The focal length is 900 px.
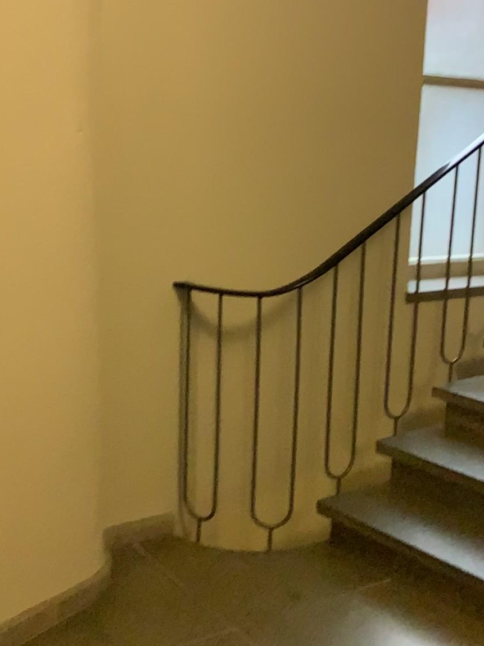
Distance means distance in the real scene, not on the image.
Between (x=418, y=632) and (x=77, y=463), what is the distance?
1.11m

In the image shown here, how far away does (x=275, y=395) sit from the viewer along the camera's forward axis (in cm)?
346

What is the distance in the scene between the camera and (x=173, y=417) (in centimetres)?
320

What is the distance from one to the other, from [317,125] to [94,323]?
125 centimetres

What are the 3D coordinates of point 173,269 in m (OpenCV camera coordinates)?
(-0.23, -0.18, 3.09)

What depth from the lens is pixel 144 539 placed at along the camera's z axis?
314 cm

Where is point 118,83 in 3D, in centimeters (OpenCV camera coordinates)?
(-38, -75, 279)

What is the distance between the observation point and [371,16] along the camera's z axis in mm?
3395

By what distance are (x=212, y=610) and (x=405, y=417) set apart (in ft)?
4.54

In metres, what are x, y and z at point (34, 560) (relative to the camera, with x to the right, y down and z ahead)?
(-0.59, 0.67, 2.58)

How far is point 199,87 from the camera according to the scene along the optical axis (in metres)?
3.02

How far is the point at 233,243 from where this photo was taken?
323 centimetres

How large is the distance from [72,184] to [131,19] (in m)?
0.66

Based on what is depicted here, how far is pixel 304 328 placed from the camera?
3.48 metres

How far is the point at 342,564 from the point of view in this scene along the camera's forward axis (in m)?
3.07

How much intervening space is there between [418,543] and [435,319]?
4.12 ft

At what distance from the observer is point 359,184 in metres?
3.50
